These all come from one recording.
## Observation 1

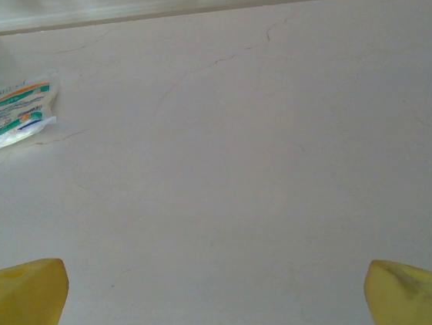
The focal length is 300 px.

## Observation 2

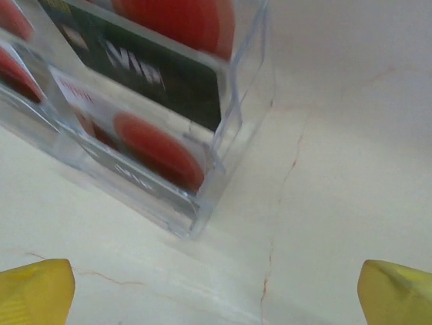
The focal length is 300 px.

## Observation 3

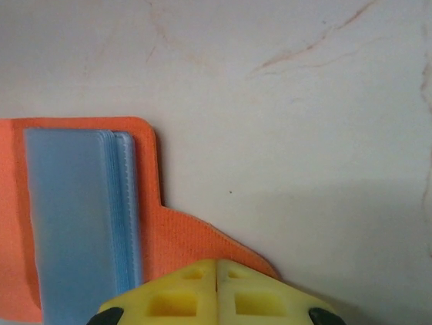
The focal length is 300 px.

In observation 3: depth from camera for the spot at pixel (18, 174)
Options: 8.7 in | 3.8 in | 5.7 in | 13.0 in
5.7 in
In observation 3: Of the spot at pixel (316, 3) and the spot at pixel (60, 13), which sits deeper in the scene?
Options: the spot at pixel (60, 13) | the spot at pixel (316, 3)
the spot at pixel (60, 13)
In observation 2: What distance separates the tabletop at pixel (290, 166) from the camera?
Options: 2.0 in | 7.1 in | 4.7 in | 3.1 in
7.1 in
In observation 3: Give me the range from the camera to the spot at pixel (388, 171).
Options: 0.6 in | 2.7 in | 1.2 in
2.7 in
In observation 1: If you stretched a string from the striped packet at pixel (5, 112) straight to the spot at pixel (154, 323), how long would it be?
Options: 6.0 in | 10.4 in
10.4 in
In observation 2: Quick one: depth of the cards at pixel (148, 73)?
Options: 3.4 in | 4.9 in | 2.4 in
4.9 in
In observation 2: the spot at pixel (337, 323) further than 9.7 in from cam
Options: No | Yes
No
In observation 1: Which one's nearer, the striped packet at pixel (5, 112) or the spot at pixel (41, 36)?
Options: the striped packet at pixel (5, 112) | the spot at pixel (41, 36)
the striped packet at pixel (5, 112)
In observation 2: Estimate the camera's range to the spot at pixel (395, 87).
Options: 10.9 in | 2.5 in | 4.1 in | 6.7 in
6.7 in
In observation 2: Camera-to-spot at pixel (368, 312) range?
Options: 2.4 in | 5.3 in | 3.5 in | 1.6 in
3.5 in
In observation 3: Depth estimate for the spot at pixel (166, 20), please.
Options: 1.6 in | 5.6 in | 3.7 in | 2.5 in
3.7 in
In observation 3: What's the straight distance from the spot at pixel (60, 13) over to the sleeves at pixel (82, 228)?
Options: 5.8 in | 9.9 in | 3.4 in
3.4 in
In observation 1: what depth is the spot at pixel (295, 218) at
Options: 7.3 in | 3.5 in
7.3 in
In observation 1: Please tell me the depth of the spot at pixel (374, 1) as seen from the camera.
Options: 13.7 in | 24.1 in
13.7 in
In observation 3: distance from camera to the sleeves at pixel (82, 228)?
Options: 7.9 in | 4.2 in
4.2 in
